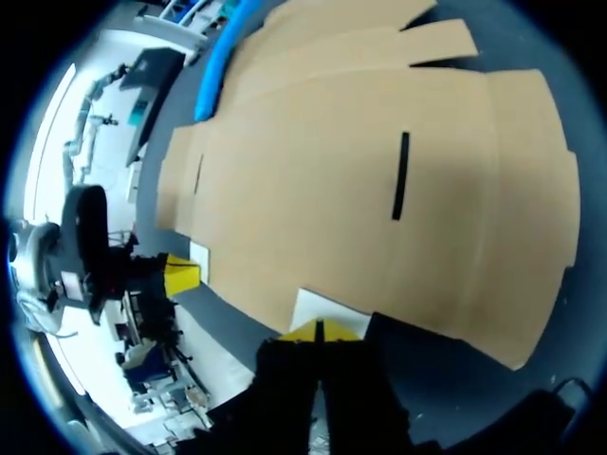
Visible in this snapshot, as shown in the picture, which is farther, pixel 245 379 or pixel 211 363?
pixel 211 363

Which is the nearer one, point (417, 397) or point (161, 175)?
point (417, 397)

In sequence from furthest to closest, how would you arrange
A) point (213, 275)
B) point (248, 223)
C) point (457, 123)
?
point (213, 275) > point (248, 223) > point (457, 123)

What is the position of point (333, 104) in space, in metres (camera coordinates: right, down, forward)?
(0.010, -0.084, 0.099)

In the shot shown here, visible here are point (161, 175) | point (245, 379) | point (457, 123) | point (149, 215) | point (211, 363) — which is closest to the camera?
point (457, 123)

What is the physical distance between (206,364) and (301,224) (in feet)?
8.283

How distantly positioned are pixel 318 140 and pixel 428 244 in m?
0.081

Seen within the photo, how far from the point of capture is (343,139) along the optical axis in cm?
9.7

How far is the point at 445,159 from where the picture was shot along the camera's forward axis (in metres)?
0.072

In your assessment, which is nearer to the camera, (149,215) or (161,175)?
(161,175)

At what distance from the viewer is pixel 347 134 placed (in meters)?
0.096

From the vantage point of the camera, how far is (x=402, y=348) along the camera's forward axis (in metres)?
0.083

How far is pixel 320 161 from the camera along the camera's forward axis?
104 mm

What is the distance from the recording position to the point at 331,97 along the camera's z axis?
0.099 metres

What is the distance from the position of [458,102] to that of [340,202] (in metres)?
0.088

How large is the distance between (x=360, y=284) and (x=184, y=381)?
11.416 feet

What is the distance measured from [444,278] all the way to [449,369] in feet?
0.165

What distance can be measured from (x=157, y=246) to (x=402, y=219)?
1.168ft

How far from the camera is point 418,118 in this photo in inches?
2.99

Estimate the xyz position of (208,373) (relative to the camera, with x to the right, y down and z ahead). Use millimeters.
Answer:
(-1318, 1565, 1754)

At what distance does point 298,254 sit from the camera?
11.2cm

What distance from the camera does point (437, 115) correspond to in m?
0.071

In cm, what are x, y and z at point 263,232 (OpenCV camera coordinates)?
(-3.5, -0.7, 12.5)
